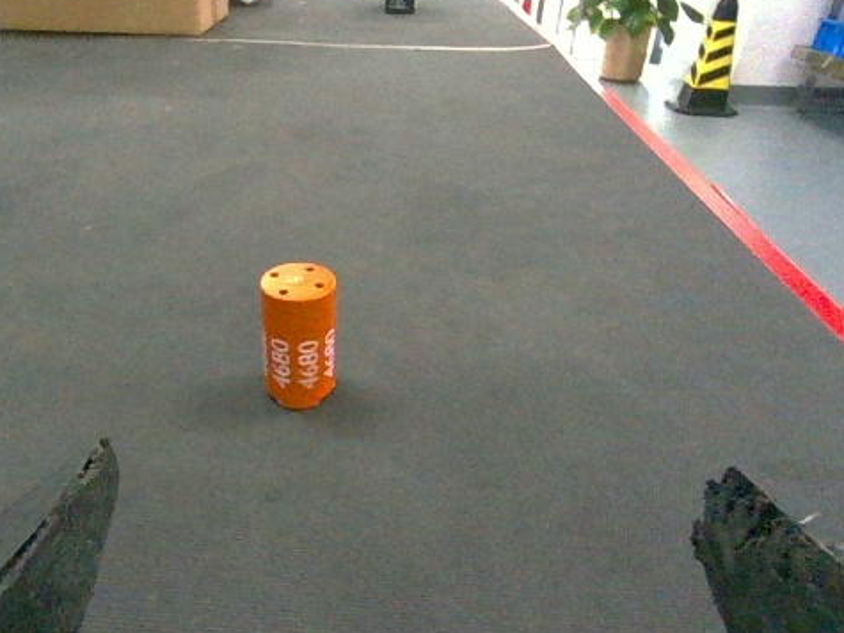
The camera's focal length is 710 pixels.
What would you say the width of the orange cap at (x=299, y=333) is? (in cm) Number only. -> 4.1
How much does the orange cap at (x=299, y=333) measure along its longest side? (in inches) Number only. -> 3.5
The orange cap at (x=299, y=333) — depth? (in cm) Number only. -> 40.2
